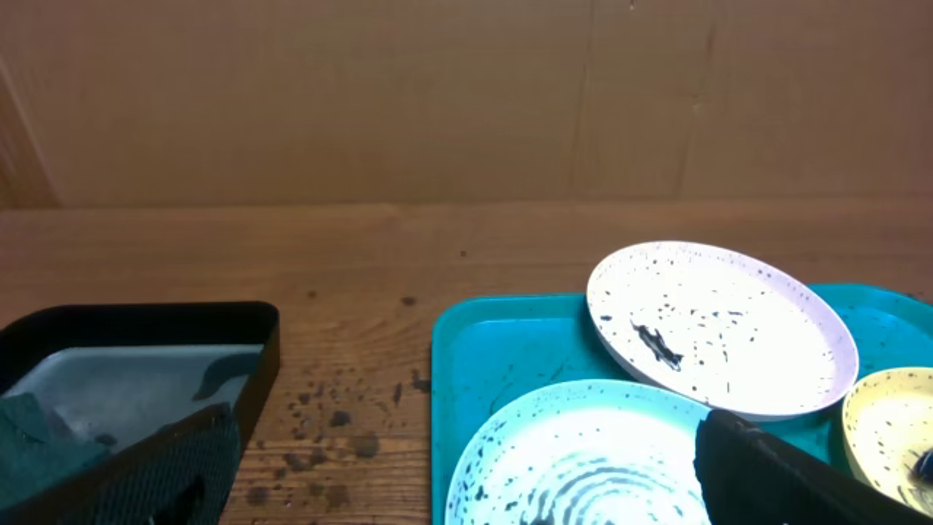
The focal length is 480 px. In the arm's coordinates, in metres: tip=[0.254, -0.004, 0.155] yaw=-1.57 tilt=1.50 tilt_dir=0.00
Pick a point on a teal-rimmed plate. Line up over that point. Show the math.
Teal-rimmed plate: pixel (583, 454)
Going straight down, the gripper lands: below the picture
Error right in the picture ~ 0.071 m
Error up in the picture ~ 0.118 m
Picture right, in the arm's axes = (cos(yaw), sin(yaw)) = (cos(-1.57), sin(-1.57)) = (0.001, -1.000)
Picture up, in the arm's axes = (-sin(yaw), cos(yaw)) = (1.000, 0.001)
Move = error right * picture right + error up * picture up = 0.071 * (0.001, -1.000) + 0.118 * (1.000, 0.001) = (0.118, -0.071) m
Target = tip + move = (0.254, -0.004) + (0.118, -0.071) = (0.372, -0.075) m
Length of the move = sqrt(0.118**2 + (-0.071)**2) = 0.138 m
Lined up already (within 0.02 m)? 0.138 >= 0.02, so no
